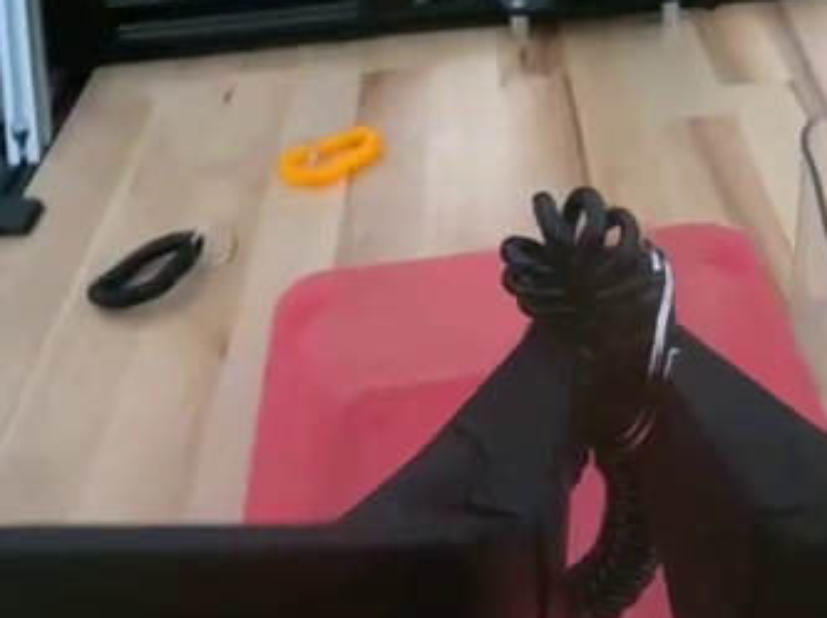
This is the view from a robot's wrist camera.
**Which direction in the camera image, left or right, would you advise sending the gripper so it ends up farther from the orange keychain at <319, 165>?**
right

**To bring the black spring keychain at <170, 254> horizontally closer to the black coil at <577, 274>, is moving it rightward in the image the wrong way?**
no

**Splitting the picture with one vertical line so the black coil and the black spring keychain at <170, 254> land on different sides, which side gets the black spring keychain at <170, 254>: right or left?**
left

**If the arm drove the camera straight at either of the black spring keychain at <170, 254> or the black coil at the same speed, which would leave more time to stop before impact?**
the black spring keychain

